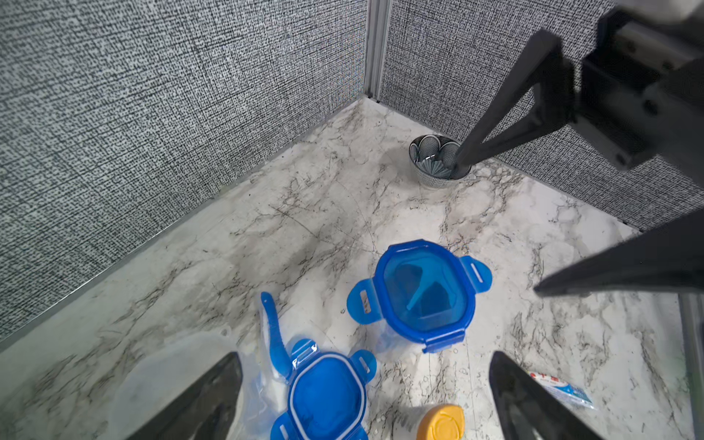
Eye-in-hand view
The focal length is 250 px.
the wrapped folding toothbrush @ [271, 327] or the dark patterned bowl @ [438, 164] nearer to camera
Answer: wrapped folding toothbrush
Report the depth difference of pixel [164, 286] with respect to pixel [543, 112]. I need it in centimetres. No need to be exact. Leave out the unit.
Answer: 17
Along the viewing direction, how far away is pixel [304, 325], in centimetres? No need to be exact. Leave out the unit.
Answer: 31
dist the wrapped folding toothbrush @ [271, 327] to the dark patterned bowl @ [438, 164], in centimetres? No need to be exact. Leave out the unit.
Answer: 39
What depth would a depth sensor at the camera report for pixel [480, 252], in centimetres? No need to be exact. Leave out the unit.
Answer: 40
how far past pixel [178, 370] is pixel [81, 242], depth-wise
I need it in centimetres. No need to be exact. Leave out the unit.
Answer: 14
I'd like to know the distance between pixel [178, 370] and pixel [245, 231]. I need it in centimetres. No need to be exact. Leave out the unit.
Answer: 23
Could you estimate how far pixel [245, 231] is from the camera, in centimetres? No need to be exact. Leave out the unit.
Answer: 38
